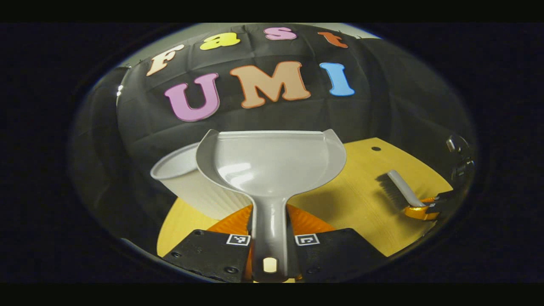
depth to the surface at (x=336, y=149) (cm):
16.4
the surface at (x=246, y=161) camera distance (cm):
18.1
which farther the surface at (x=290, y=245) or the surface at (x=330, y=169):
surface at (x=330, y=169)
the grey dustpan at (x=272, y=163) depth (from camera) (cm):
17.8
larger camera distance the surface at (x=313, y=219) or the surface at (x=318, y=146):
surface at (x=318, y=146)
